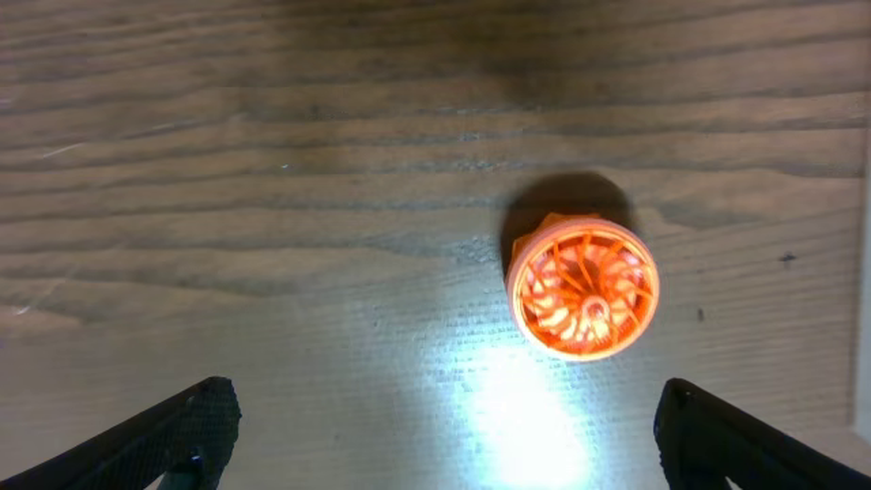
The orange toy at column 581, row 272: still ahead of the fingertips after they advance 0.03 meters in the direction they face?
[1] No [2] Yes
[2]
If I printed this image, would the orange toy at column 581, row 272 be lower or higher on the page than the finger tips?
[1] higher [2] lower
[1]
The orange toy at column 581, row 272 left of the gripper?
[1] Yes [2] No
[2]
